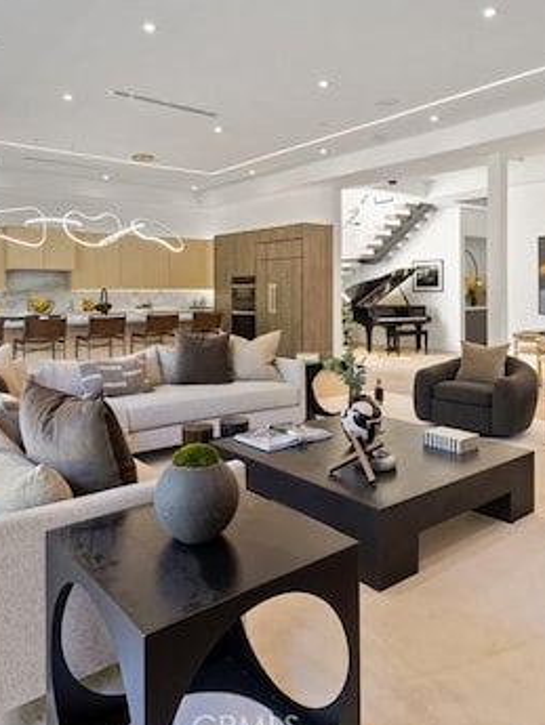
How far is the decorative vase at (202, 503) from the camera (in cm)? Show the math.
Edges: (152, 503), (239, 503)
Physical size ≈ 22.7 cm
Apparent size = 239 - 152 = 87 px
Focal length ≈ 570 px
Depth = focal length * physical size / apparent size = 570 * 22.7 / 87 = 148.7 cm
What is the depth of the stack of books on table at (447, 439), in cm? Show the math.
Edges: (422, 435), (478, 446)
Physical size ≈ 31.7 cm
Apparent size = sqrt((478 - 422)^2 + (446 - 435)^2) = 57 px
Depth = focal length * physical size / apparent size = 570 * 31.7 / 57 = 317.0 cm
